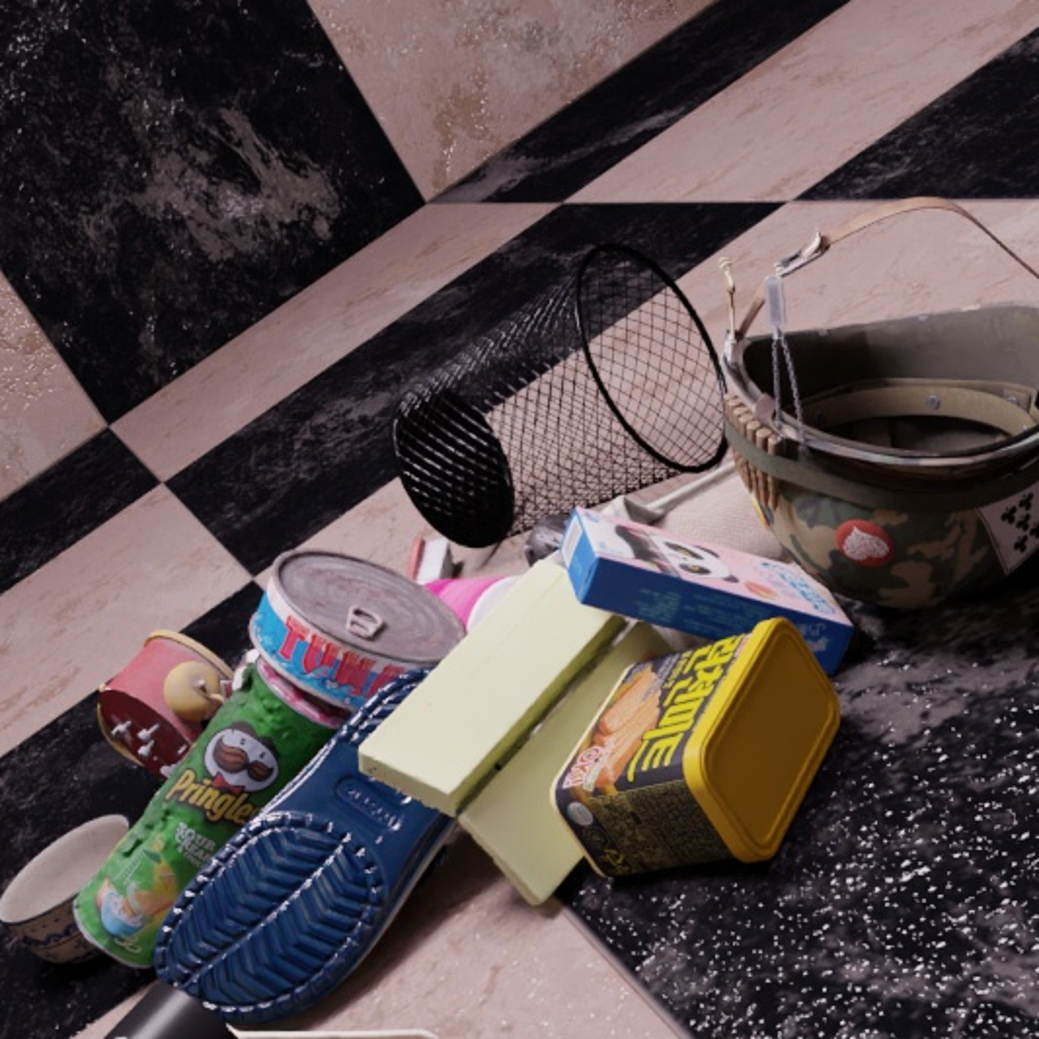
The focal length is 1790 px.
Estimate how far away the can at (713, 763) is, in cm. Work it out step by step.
Edges: (576, 747), (830, 747)
Physical span across the view ≈ 13.3 cm
Span in pixels = 830 − 576 = 254 px
Depth = focal length × physical span ÷ span in pixels = 1790 × 13.3 ÷ 254 = 93.7 cm
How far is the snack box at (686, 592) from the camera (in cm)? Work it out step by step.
Edges: (559, 551), (853, 630)
Physical span across the view ≈ 17.3 cm
Span in pixels = √((853 − 559)² + (630 − 551)²) = 304 px
Depth = focal length × physical span ÷ span in pixels = 1790 × 17.3 ÷ 304 = 101.9 cm
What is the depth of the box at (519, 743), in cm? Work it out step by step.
Edges: (651, 626), (475, 841)
Physical span across the view ≈ 15.5 cm
Span in pixels = √((651 − 475)² + (841 − 626)²) = 278 px
Depth = focal length × physical span ÷ span in pixels = 1790 × 15.5 ÷ 278 = 99.8 cm
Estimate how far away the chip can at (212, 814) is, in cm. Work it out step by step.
Edges: (294, 689), (93, 946)
Physical span across the view ≈ 20.8 cm
Span in pixels = √((294 − 93)² + (946 − 689)²) = 326 px
Depth = focal length × physical span ÷ span in pixels = 1790 × 20.8 ÷ 326 = 114.2 cm
